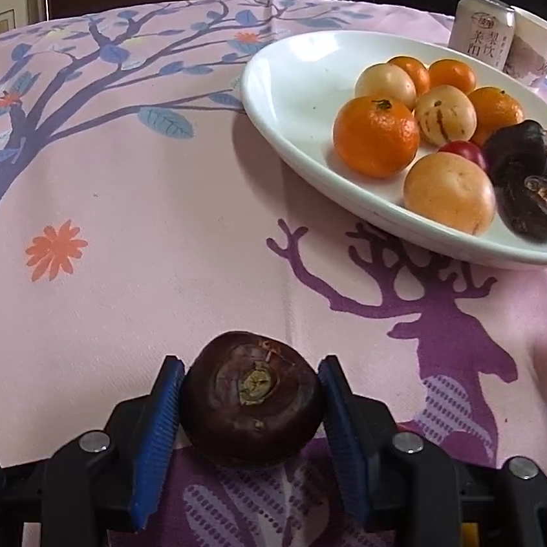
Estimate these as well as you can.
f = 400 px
[request] In an upside-down mirrored copy of this picture, flipped only top to bottom, which half holds the small red tomato near 465,145: left or right?
[reply] right
[request] First claim: the small red tomato near 465,145 is not nearer the camera than the dark brown fruit near 249,393. Second claim: the dark brown fruit near 249,393 is not nearer the camera than the small red tomato near 465,145. Which is accurate, the second claim or the first claim?
[reply] the first claim
[request] Panning a tight window horizontally from the dark brown fruit near 249,393 toward the small red tomato near 465,145: is that a pan to the right or left?
[reply] right
[request] In a y-up frame laid over the photo, is the y component of the offset vector from the dark brown fruit near 249,393 toward the small red tomato near 465,145 positive or negative?
[reply] positive
